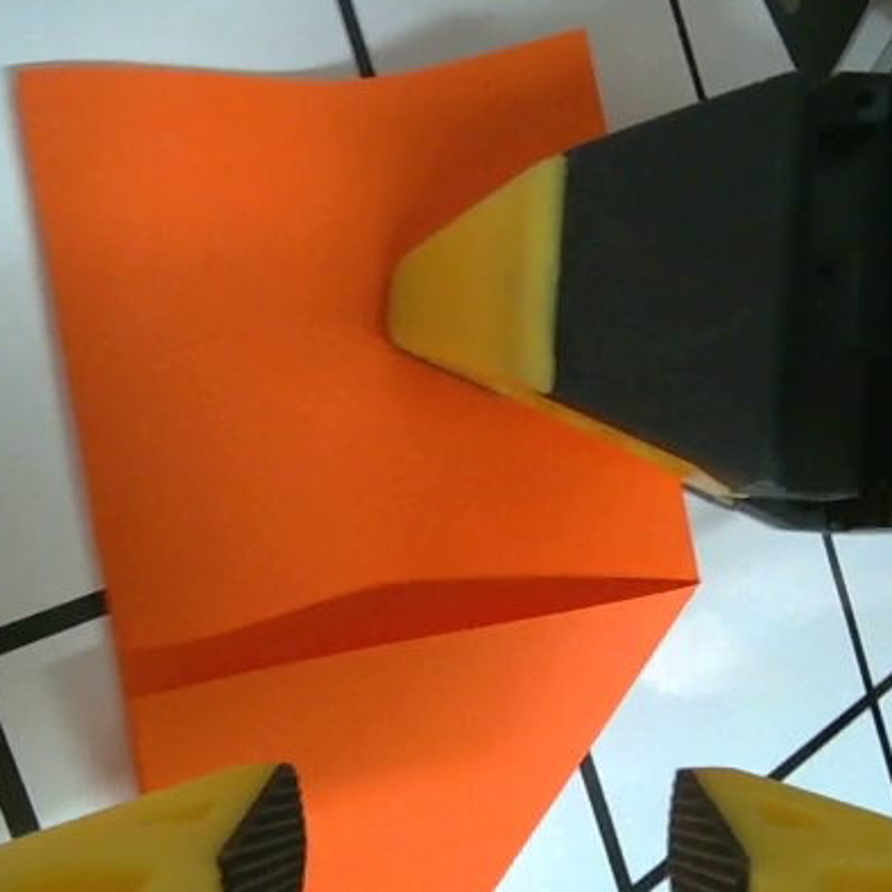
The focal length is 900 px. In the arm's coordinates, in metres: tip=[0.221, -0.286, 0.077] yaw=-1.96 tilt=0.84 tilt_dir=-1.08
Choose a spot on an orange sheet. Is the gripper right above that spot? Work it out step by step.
Orange sheet: pixel (395, 582)
Going straight down, the gripper lands at: (247, 735)
Offset right in the image ≈ 0.028 m
Offset up in the image ≈ 0.026 m
Image right, in the arm's axes = (cos(yaw), sin(yaw)) = (cos(-1.96), sin(-1.96)) = (-0.379, -0.925)
Image up, in the arm's axes = (-sin(yaw), cos(yaw)) = (0.925, -0.379)
Move = offset right × image right + offset up × image up = 0.028 × (-0.379, -0.925) + 0.026 × (0.925, -0.379) = (0.013, -0.036) m
Goal = tip + move = (0.221, -0.286) + (0.013, -0.036) = (0.234, -0.322) m
Distance to move = √(0.013² + (-0.036)²) = 0.038 m
Lined up (within 0.02 m)? 0.038 ≥ 0.02, so no
